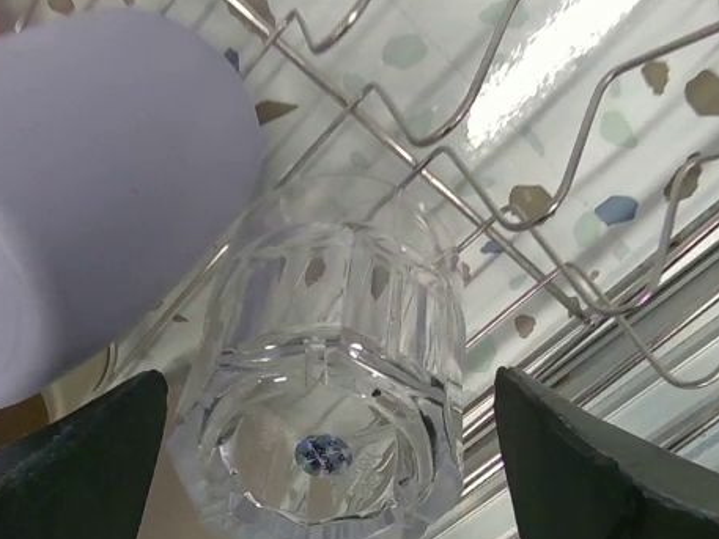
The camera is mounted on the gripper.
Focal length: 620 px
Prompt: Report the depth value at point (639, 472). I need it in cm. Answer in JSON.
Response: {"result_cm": 8}

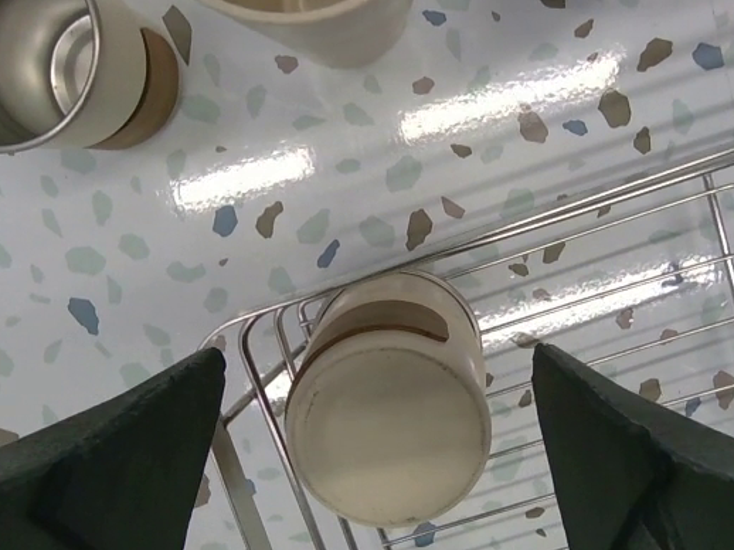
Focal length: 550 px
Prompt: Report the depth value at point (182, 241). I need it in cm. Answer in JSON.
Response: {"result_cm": 28}

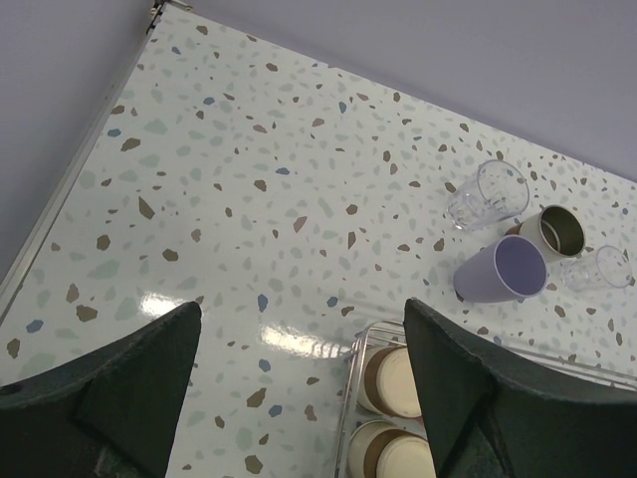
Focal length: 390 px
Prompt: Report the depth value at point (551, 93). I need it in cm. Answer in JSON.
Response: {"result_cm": 60}

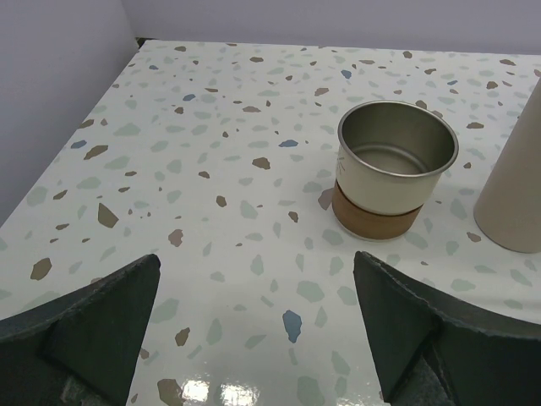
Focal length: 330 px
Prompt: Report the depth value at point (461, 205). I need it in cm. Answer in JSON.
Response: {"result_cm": 28}

